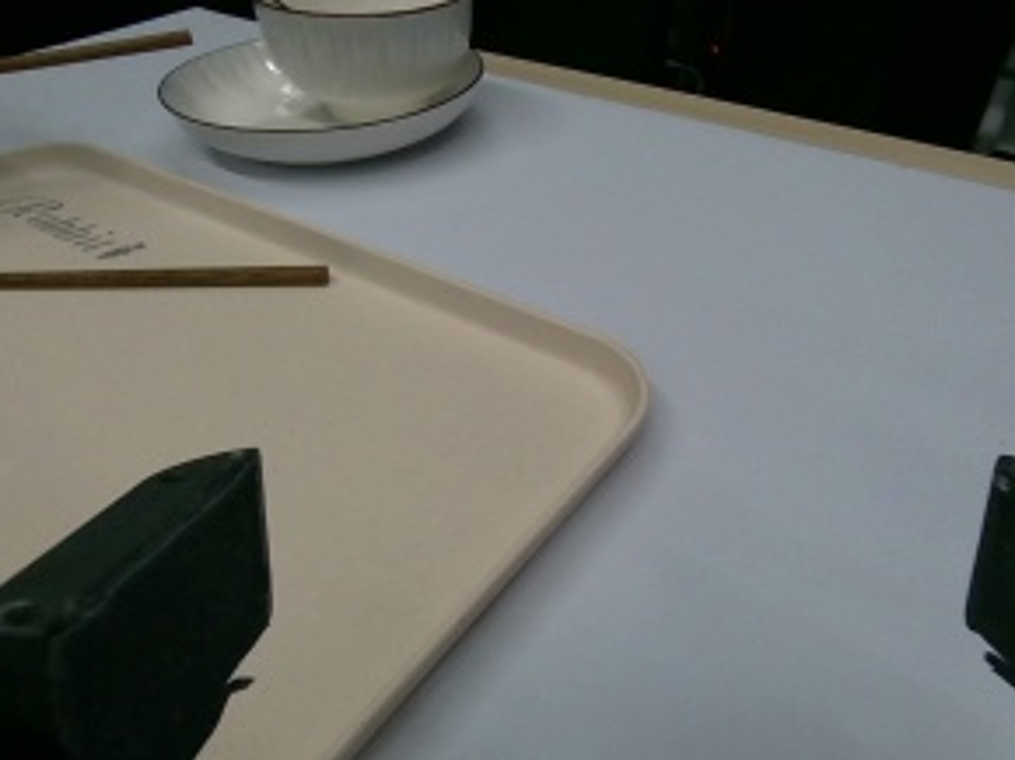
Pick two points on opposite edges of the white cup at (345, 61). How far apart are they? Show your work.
True span ≈ 9.9 cm
Edges: (274, 61), (463, 61)
Apparent span = 463 − 274 = 189 px
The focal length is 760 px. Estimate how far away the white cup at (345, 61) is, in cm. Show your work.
Distance from the camera = focal length × true span ÷ apparent span = 760 × 9.9 ÷ 189 = 39.8 cm
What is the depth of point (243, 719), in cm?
17.7
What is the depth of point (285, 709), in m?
0.18
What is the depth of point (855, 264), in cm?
32.6
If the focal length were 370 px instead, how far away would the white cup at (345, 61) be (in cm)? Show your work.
Distance from the camera = focal length × true span ÷ apparent span = 370 × 9.9 ÷ 189 = 19.4 cm
